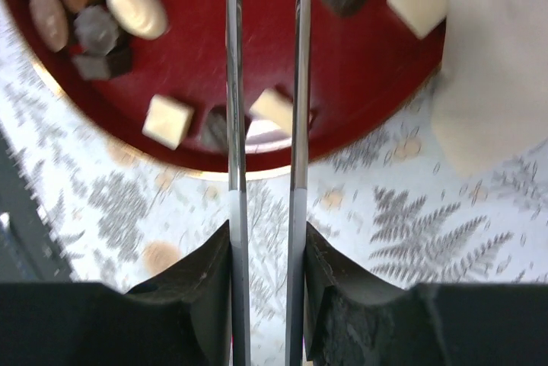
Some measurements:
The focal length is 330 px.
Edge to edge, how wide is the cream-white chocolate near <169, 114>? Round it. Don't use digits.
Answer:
three centimetres
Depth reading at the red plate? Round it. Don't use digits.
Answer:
nineteen centimetres
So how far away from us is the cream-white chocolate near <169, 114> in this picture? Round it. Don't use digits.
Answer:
twenty-two centimetres
